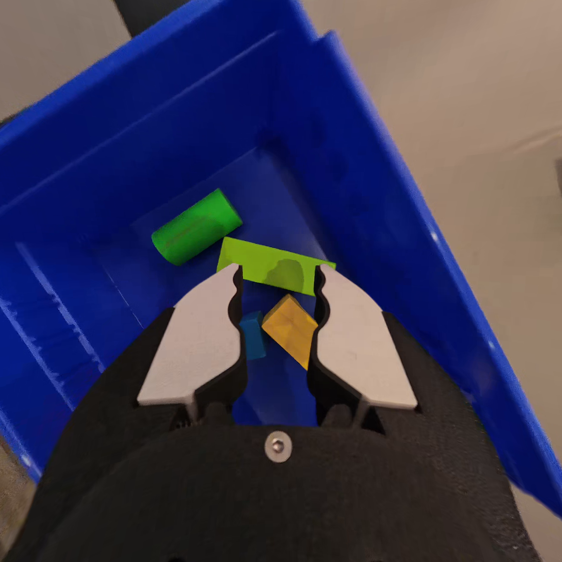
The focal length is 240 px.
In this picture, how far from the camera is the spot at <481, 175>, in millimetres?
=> Its depth is about 192 millimetres.
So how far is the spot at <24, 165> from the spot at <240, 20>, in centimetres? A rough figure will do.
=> Just about 12 centimetres.
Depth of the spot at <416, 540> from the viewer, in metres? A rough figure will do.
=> 0.04 metres from the camera.
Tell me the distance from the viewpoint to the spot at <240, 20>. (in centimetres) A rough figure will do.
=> Around 10 centimetres.
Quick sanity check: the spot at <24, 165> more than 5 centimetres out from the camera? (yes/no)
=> yes
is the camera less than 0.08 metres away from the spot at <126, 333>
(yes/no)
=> no
